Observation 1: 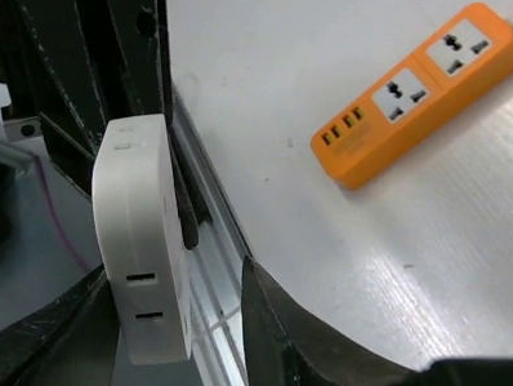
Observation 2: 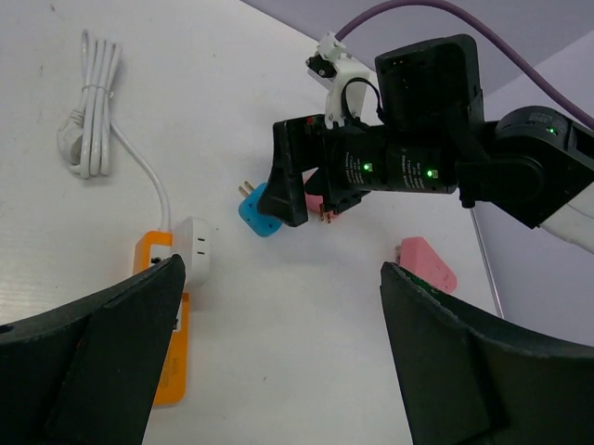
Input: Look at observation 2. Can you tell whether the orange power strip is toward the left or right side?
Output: left
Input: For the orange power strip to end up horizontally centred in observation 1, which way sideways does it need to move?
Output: left
